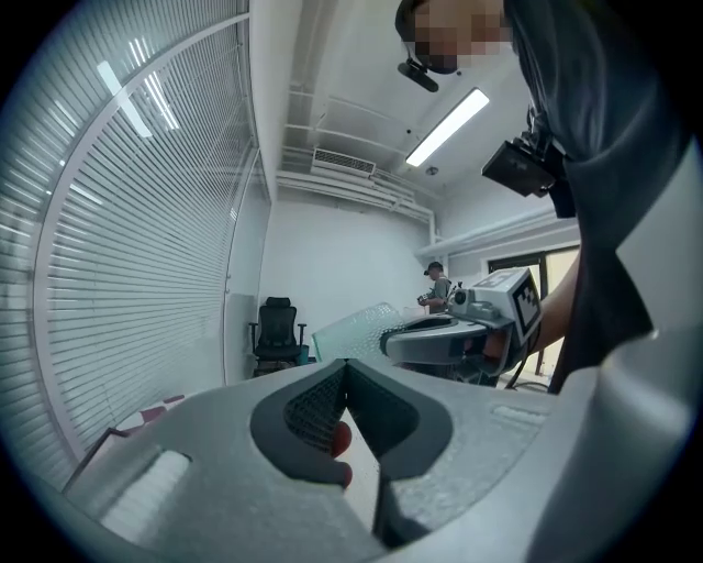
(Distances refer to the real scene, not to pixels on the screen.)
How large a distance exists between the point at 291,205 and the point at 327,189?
68.4 centimetres

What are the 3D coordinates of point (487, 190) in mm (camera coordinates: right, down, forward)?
(2257, -1447, 2057)

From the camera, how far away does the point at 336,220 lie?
279.6 cm

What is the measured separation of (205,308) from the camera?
0.796m

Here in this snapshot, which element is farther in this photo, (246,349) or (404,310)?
(404,310)

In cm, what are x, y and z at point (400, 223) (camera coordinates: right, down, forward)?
(104.8, -113.3, 321.1)

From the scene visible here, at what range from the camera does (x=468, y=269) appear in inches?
102.44

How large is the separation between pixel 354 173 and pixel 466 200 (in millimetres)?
2056

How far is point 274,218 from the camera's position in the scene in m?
2.457

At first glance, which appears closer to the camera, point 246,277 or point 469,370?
point 469,370

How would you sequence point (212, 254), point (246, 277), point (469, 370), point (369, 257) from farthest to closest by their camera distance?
point (369, 257), point (246, 277), point (212, 254), point (469, 370)

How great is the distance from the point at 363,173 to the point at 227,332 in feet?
8.313

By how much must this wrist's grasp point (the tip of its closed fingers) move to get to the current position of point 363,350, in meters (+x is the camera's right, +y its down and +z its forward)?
(0.006, 0.018, 0.048)

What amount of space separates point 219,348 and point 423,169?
363.1cm

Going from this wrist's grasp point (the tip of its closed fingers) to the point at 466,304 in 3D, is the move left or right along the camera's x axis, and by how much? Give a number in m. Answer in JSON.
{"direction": "right", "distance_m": 0.131}

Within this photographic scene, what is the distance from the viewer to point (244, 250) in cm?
140.7

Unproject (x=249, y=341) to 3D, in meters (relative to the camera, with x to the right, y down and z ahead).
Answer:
(-1.185, 0.746, 1.748)

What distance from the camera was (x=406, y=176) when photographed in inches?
107.12

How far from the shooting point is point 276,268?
2411mm

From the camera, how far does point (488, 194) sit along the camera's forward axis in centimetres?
204.9

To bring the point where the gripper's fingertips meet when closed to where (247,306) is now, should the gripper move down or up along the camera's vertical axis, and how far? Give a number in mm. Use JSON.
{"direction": "down", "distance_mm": 245}

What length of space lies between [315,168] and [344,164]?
41.2cm

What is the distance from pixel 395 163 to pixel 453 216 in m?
1.464

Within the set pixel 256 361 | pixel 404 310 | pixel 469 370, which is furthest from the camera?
pixel 404 310

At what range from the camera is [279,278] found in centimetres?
241.9

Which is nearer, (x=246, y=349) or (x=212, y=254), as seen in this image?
(x=212, y=254)

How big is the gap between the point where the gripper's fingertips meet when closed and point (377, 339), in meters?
0.056
